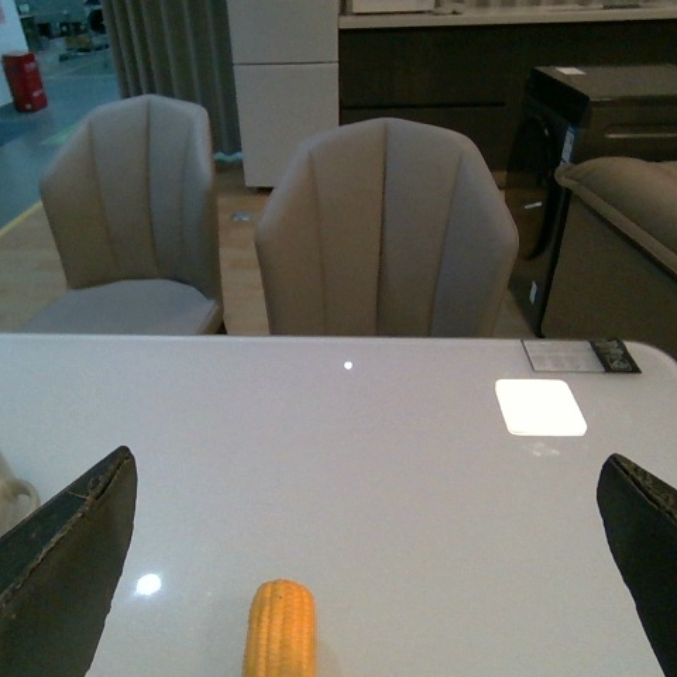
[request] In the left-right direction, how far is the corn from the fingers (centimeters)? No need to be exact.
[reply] left 3 cm
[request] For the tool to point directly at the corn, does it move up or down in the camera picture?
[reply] down
